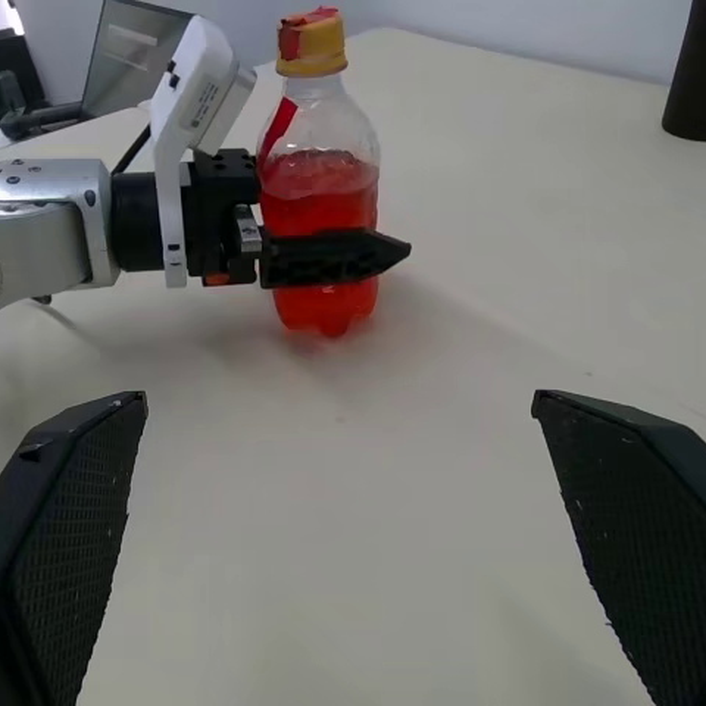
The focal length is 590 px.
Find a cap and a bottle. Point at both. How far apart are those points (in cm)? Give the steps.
Cap: at (312, 36), depth ≈ 23.9 cm
Bottle: at (319, 147), depth ≈ 26.2 cm
Offset across the image ≈ 3.8 cm
Depth offset = 26.2 − 23.9 = 2.3 cm
Distance = √(offset across the image² + depth offset²) = √(3.8² + 2.3²) = 4.4 cm
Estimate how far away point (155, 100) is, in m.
0.261
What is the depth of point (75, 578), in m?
0.072
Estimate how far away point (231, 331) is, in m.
0.344
